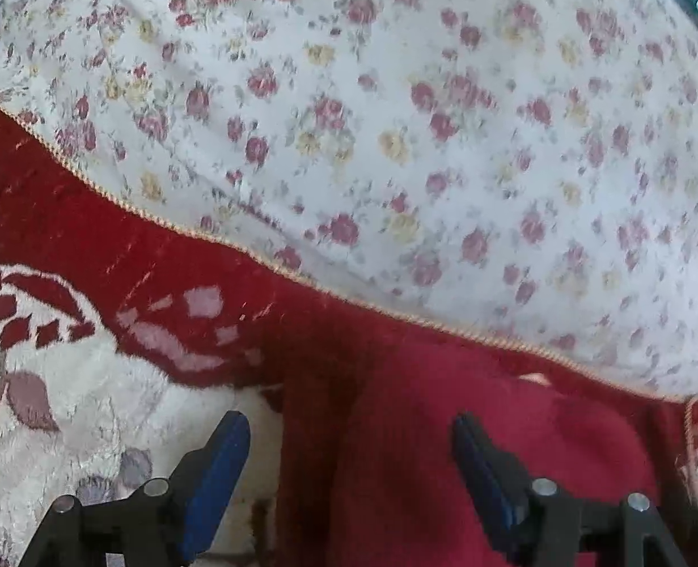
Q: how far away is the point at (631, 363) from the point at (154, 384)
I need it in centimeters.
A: 50 centimeters
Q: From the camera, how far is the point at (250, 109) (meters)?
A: 0.25 meters
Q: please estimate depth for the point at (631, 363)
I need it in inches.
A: 13 inches
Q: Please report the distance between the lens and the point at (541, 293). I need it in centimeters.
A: 30 centimeters
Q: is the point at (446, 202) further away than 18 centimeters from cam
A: yes
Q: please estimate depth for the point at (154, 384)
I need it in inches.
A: 6 inches
